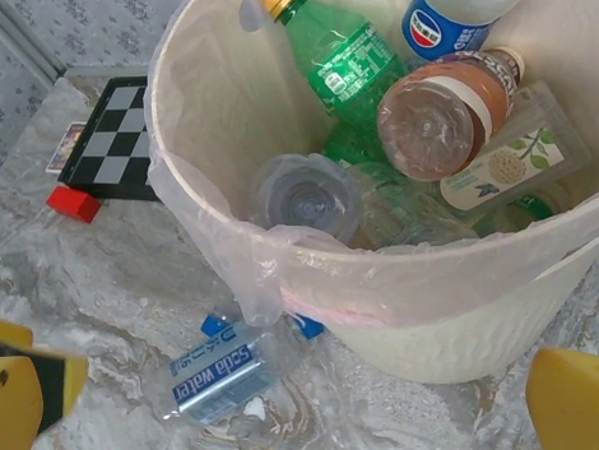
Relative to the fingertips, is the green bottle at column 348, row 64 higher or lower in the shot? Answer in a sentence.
The green bottle at column 348, row 64 is higher in the shot.
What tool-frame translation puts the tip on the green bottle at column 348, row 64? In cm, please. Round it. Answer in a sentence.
To land the fingertips on the green bottle at column 348, row 64, translate the gripper 5 centimetres to the right, 1 centimetre up and 26 centimetres forward.
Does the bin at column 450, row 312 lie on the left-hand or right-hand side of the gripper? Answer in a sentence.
Relative to the gripper, the bin is on the right.
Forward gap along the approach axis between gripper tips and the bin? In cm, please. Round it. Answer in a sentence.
In the pointing direction, the distance still to close between the jaws and the bin is 8 centimetres.
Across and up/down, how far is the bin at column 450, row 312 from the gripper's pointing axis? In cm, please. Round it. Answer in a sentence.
The sideways and vertical offset from the gripper's axis to the bin at column 450, row 312 is 7 centimetres to the right and 5 centimetres down.
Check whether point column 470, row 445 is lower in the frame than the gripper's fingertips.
Yes.
